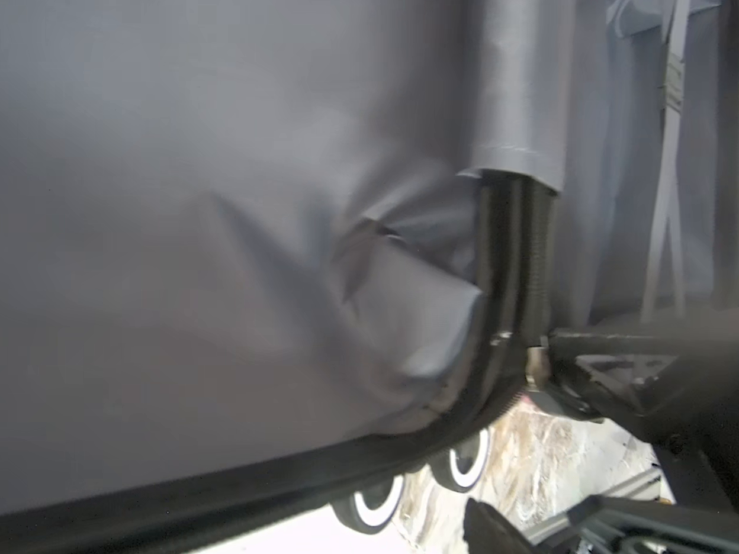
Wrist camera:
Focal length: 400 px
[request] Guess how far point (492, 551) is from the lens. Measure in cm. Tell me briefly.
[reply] Estimated at 8.3 cm.
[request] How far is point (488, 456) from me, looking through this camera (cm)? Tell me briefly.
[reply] About 35.7 cm.
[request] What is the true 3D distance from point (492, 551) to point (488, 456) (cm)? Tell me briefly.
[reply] 29.9 cm or so.
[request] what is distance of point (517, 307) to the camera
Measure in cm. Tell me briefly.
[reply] Roughly 15.7 cm.
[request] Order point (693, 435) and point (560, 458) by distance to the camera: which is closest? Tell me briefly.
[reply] Point (693, 435), by the look of it.
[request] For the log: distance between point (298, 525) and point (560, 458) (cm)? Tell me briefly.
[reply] They're about 34.4 cm apart.
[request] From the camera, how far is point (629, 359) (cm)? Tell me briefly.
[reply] Somewhere near 18.0 cm.
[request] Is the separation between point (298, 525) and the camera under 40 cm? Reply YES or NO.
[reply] YES
